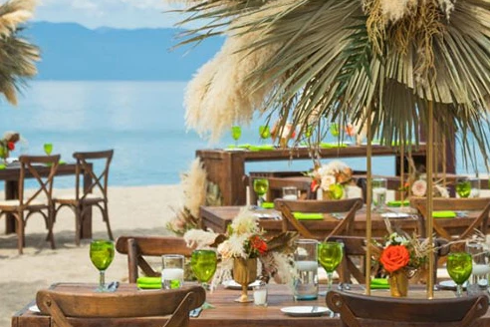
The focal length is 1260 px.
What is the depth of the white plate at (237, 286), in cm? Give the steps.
Opposite edges: (221, 285), (261, 285)
Real size ≈ 13.4 cm
Size in the image = 261 − 221 = 40 px
Distance from the camera = focal length × real size ÷ size in the image = 1260 × 13.4 ÷ 40 = 422.1 cm
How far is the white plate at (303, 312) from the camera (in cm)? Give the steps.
Opposite edges: (281, 311), (331, 311)
Real size ≈ 14.9 cm
Size in the image = 331 − 281 = 50 px
Distance from the camera = focal length × real size ÷ size in the image = 1260 × 14.9 ÷ 50 = 375.5 cm
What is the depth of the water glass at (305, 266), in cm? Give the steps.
Opposite edges: (306, 239), (305, 300)
Real size ≈ 19.6 cm
Size in the image = √((306 − 305)² + (300 − 239)²) = 61 px
Distance from the camera = focal length × real size ÷ size in the image = 1260 × 19.6 ÷ 61 = 404.9 cm
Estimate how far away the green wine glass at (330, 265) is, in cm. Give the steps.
Opposite edges: (328, 240), (328, 292)
Real size ≈ 16.5 cm
Size in the image = 292 − 240 = 52 px
Distance from the camera = focal length × real size ÷ size in the image = 1260 × 16.5 ÷ 52 = 399.8 cm
